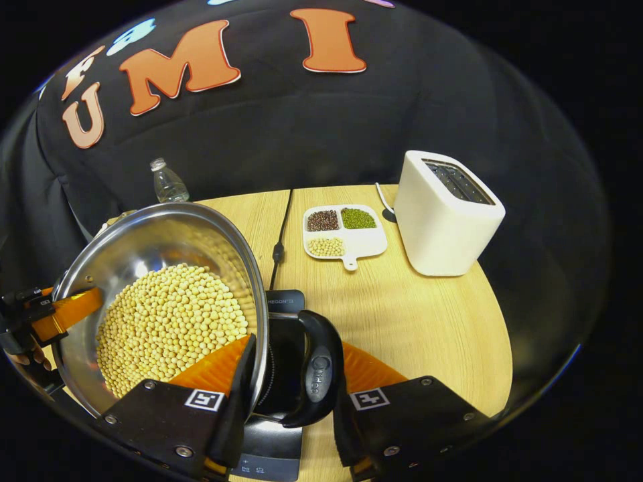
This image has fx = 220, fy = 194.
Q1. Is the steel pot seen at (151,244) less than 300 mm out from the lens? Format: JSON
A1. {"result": true}

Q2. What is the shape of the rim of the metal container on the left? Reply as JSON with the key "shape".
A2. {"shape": "round"}

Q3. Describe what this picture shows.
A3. Robot grippers with orange fingers are at a wooden table with a tilted metal pot of yellowish beans, a divided white dish of beans, a clear bottle and a toaster, in front of a black cloth with letters on it.

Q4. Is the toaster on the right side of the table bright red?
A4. No, it's white.

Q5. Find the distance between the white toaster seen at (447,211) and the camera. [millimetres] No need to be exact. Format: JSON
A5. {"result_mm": 246}

